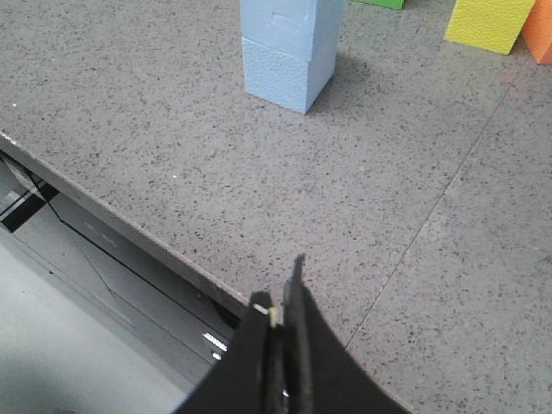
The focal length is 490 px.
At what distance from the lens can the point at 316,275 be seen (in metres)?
0.34

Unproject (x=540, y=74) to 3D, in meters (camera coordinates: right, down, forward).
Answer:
(0.239, -0.120, 0.446)

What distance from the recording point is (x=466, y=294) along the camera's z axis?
1.090ft

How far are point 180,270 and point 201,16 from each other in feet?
0.89

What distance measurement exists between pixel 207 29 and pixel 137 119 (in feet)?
0.42

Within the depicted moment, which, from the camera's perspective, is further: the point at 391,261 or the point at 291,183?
the point at 291,183

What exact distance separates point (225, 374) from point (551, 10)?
0.47 m

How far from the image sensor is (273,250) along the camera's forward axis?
1.142ft

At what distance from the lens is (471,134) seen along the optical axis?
407 millimetres

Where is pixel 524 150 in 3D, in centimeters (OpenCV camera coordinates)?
(20.1, -4.5, 39.9)

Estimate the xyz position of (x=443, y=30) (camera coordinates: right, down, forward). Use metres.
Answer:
(0.163, -0.173, 0.478)

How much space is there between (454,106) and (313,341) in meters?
0.38

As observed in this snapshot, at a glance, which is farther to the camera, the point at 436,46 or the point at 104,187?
the point at 436,46

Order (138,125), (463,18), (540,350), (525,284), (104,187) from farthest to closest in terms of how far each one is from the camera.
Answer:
1. (463,18)
2. (138,125)
3. (104,187)
4. (525,284)
5. (540,350)

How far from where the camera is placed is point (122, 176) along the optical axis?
38.1 cm

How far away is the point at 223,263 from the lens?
34.3cm

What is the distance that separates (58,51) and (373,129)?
0.987 ft

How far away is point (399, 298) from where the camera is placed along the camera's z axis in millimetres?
330

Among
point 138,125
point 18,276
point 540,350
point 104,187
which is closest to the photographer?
point 540,350

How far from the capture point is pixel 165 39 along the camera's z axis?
0.47 meters

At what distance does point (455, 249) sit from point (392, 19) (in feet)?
0.84

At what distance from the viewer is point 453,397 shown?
29.7 cm

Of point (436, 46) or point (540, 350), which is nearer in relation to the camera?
point (540, 350)
